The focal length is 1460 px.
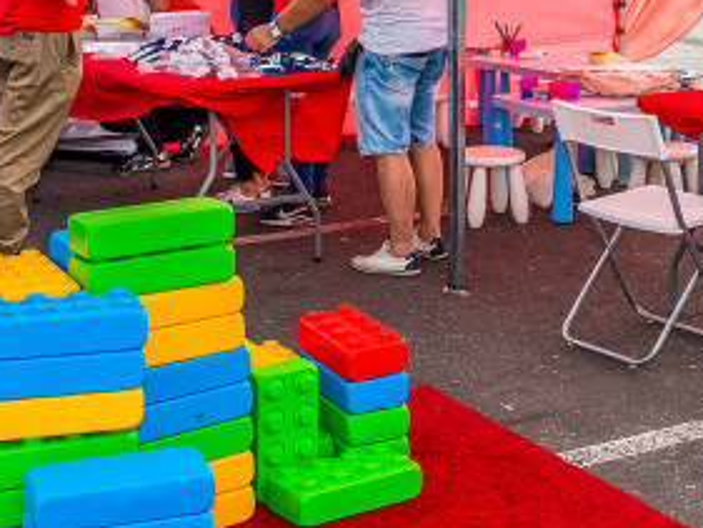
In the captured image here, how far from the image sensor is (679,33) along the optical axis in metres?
9.87

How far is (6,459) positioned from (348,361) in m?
0.85

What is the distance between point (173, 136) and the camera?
8081 mm

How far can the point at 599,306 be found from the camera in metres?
5.34

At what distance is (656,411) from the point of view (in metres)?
4.25

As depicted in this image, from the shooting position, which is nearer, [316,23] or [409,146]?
[409,146]

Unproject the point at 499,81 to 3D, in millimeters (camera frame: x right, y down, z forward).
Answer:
(812, -1006, 7966)

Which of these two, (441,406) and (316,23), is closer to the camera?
(441,406)

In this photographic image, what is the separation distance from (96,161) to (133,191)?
765 mm

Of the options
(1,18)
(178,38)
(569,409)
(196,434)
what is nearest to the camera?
(196,434)

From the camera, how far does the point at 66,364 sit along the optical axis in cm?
305

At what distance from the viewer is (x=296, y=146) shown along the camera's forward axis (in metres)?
6.38

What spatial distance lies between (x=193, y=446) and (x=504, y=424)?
1.12m

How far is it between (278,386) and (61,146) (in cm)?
479

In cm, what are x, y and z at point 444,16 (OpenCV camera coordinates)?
(35, -95, 552)

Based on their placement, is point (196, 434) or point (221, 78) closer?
point (196, 434)

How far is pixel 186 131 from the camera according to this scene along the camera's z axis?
8.08 meters

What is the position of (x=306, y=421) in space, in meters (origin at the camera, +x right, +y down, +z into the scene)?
(-0.11, 0.38, 3.66)

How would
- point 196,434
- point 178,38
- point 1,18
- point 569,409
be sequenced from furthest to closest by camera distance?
point 178,38, point 1,18, point 569,409, point 196,434

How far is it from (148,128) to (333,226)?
1.59 meters

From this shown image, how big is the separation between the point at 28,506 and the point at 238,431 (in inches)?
26.2

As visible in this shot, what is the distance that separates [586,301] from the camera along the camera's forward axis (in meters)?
5.41

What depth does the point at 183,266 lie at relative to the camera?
3.38 m
